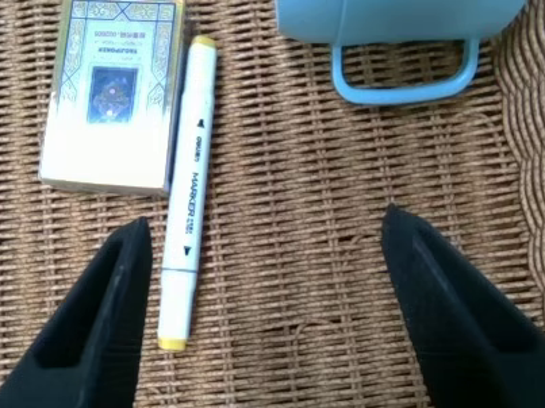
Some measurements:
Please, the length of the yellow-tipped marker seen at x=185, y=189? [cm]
15.0 cm
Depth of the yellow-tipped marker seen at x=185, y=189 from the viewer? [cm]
20.9 cm
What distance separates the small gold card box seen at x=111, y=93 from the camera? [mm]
208 mm
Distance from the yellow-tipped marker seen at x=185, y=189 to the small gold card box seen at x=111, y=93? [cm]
5.8 cm
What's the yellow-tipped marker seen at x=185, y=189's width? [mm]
16 mm
